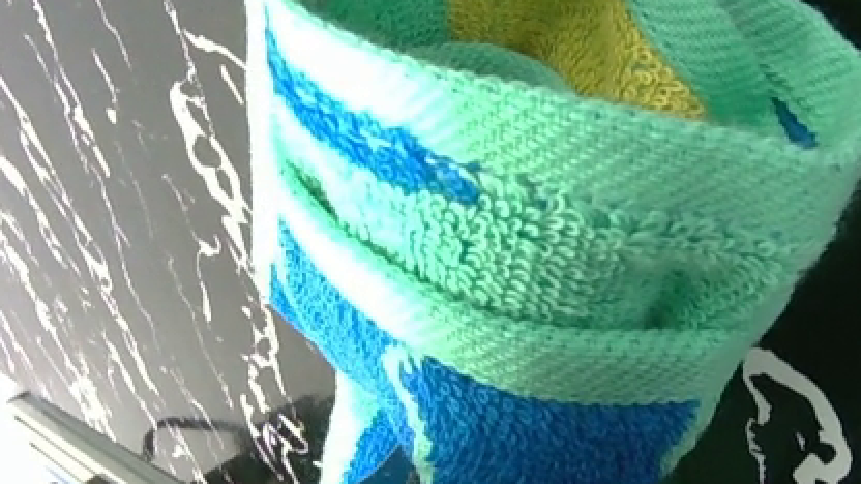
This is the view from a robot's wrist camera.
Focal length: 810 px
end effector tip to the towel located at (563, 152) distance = 89 mm
